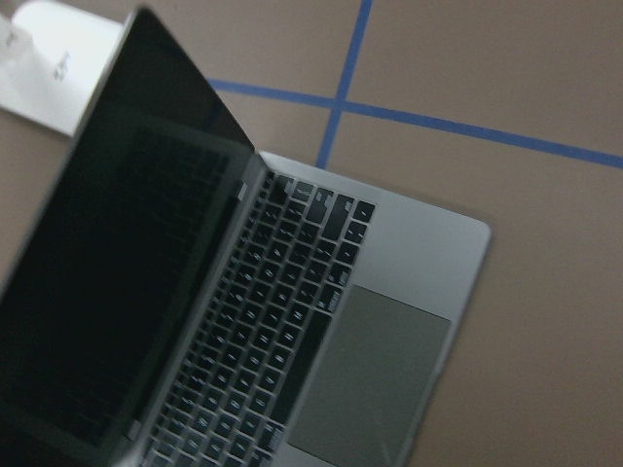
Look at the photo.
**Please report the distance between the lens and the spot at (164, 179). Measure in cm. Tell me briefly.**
In camera coordinates, the spot at (164, 179) has a depth of 28.8 cm.

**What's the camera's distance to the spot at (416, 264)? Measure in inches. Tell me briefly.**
The camera sees the spot at (416, 264) at a depth of 14.5 in.

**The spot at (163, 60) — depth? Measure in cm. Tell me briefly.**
The depth of the spot at (163, 60) is 24.8 cm.

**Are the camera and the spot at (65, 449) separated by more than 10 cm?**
yep

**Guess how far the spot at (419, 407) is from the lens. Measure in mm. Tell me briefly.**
Looking through the camera, the spot at (419, 407) is about 348 mm away.

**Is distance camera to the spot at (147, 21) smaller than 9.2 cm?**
nope

